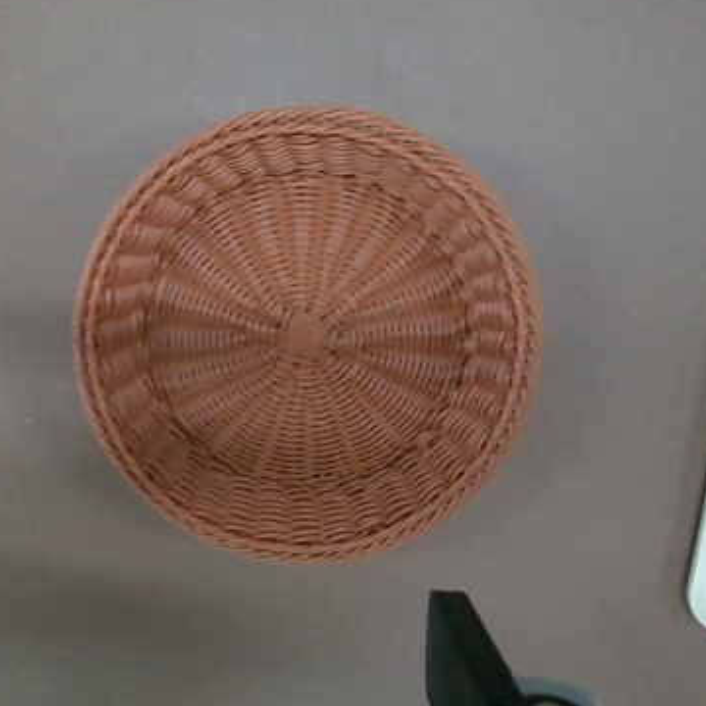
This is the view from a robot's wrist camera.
L/R of the reddish-brown woven basket seen at (306, 318) w.r.t. gripper	right
Gripper-view vertical move to the reddish-brown woven basket seen at (306, 318)	up
TCP to the reddish-brown woven basket seen at (306, 318) along tool axis	36.1 centimeters
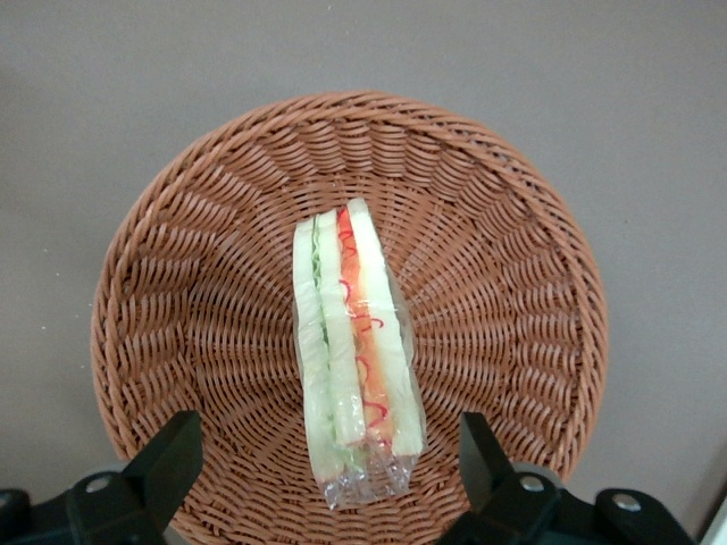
L/R of the reddish-brown woven basket seen at (489, 252) w.r.t. gripper	right
Gripper-view vertical move to the reddish-brown woven basket seen at (489, 252)	up
TCP to the reddish-brown woven basket seen at (489, 252) along tool axis	13.3 centimeters
